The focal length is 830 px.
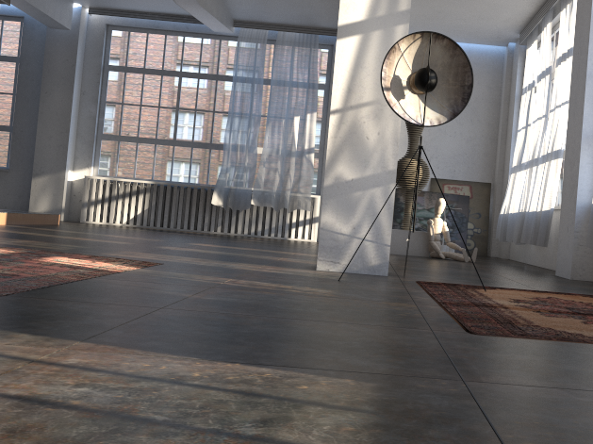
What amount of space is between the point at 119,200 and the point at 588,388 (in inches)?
554

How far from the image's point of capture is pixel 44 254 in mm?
5858

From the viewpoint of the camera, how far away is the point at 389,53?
20.4 ft

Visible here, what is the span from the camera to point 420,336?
3.18 metres

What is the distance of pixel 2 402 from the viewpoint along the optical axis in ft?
5.68

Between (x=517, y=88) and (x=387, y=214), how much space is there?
8672 millimetres

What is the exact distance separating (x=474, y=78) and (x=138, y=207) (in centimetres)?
672

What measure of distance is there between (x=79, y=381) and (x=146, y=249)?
6.15 m

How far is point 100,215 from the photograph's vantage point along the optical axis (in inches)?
622

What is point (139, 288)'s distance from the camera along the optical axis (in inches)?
166

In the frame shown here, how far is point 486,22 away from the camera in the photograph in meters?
13.7

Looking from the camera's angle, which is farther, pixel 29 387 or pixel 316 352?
pixel 316 352

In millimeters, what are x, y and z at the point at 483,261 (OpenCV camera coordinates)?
(2765, 591, 12192)

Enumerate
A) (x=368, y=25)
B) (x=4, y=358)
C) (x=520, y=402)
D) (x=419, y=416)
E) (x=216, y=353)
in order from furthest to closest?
(x=368, y=25) → (x=216, y=353) → (x=4, y=358) → (x=520, y=402) → (x=419, y=416)

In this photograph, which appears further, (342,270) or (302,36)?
(302,36)

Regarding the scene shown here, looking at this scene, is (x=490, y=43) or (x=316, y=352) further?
(x=490, y=43)

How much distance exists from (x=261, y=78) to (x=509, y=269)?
715cm

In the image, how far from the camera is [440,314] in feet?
13.3

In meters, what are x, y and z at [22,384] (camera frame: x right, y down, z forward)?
(-0.59, 0.35, 1.90)

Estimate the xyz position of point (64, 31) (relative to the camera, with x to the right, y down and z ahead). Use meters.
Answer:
(-4.23, -3.50, 15.81)

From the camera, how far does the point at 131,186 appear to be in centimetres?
1583

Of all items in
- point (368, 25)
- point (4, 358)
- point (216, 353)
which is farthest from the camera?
point (368, 25)

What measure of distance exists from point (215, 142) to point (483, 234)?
531 centimetres
